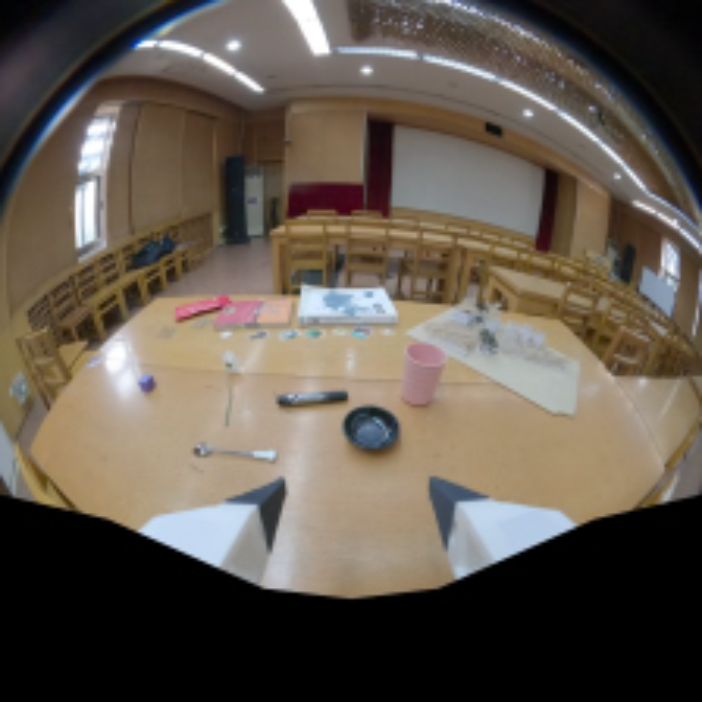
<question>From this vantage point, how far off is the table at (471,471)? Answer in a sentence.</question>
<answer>The depth of the table at (471,471) is 0.381 m.</answer>
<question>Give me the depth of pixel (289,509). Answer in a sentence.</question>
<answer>Judging by eye, pixel (289,509) is 0.322 m from the camera.</answer>
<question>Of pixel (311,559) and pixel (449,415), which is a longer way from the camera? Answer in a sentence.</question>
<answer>Between pixel (311,559) and pixel (449,415), the one lying at greater depth is pixel (449,415).</answer>
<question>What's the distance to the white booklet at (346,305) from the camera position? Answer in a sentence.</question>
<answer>The camera is separated from the white booklet at (346,305) by 0.800 m.</answer>
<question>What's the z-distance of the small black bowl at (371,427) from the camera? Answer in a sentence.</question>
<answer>The small black bowl at (371,427) sits 0.449 m from the camera.</answer>
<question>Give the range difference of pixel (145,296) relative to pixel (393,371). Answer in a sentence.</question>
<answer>The depth of pixel (145,296) minus the depth of pixel (393,371) comes out to 2.011 m.</answer>
